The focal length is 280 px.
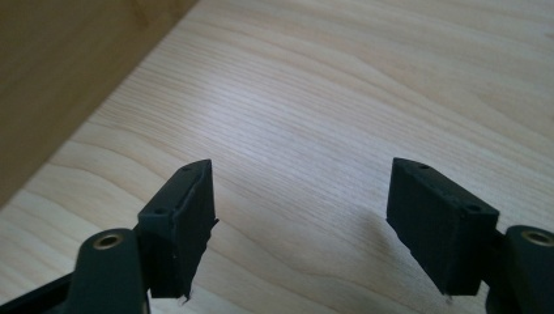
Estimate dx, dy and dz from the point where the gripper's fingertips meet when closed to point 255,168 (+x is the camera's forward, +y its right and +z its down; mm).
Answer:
(19, -18, -4)

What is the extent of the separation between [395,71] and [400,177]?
8.6cm

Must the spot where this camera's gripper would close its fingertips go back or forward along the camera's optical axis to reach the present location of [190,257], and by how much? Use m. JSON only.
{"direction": "back", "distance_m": 0.040}

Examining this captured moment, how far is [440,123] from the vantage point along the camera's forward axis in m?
0.134

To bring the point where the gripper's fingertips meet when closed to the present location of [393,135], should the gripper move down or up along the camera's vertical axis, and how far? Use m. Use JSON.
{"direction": "up", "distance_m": 0.019}

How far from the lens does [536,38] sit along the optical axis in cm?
15.3

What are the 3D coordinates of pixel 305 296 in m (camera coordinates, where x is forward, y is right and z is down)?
(0.106, 0.011, 0.052)

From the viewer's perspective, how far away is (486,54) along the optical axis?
15.1 cm

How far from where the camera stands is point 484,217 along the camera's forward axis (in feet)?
0.208

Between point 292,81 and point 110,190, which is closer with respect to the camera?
point 110,190

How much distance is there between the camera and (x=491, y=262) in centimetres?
6.5

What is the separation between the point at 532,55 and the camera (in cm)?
14.8

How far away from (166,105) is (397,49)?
0.132m

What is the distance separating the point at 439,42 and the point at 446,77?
0.026 metres

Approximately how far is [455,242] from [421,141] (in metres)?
0.074

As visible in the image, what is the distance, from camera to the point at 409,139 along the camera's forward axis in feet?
0.433

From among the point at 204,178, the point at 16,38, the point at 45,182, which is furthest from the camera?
the point at 45,182

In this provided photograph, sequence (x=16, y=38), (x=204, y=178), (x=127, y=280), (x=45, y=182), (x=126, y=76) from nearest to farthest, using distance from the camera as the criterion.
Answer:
(x=127, y=280)
(x=204, y=178)
(x=16, y=38)
(x=45, y=182)
(x=126, y=76)

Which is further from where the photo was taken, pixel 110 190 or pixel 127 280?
pixel 110 190

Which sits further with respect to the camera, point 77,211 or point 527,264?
point 77,211

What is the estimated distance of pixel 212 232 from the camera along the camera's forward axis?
4.70 inches

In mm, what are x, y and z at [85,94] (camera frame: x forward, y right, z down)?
(147, -99, -33)

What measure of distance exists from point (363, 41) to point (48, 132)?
0.173 metres

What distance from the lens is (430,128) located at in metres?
0.134

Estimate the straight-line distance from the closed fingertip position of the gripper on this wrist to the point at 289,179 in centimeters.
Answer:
1.6

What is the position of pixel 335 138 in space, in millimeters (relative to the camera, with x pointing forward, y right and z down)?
(135, 28, -9)

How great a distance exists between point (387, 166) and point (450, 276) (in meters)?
0.063
